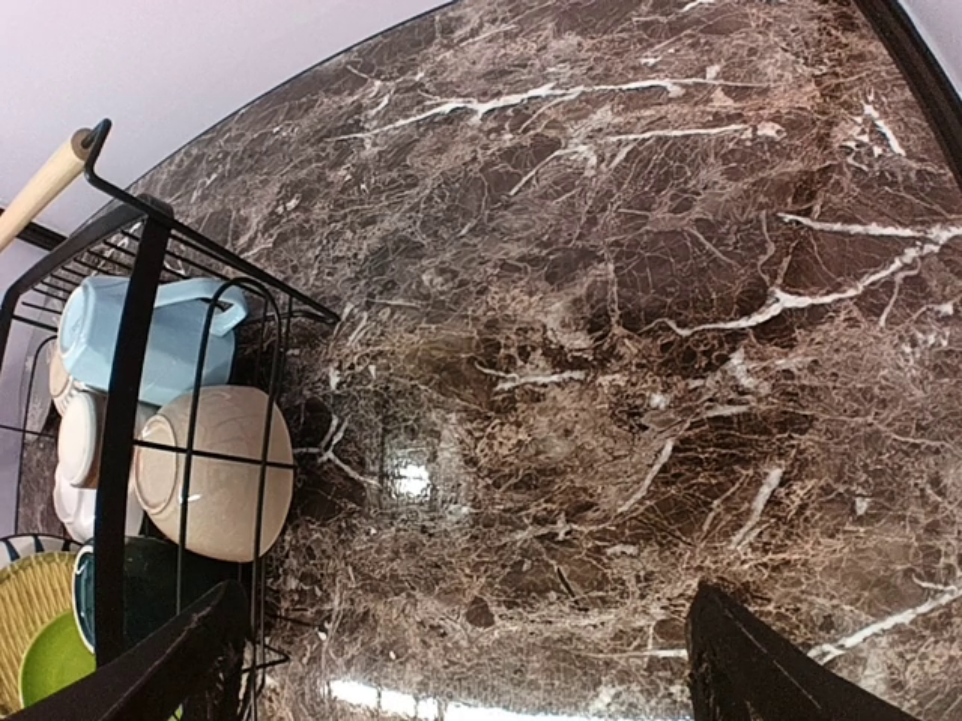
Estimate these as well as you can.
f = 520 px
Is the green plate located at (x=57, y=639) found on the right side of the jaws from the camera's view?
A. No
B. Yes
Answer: A. No
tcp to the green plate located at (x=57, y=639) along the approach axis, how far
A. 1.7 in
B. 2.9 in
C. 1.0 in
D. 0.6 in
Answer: B. 2.9 in
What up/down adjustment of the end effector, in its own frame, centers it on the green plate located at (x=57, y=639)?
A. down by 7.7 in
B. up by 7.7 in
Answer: A. down by 7.7 in
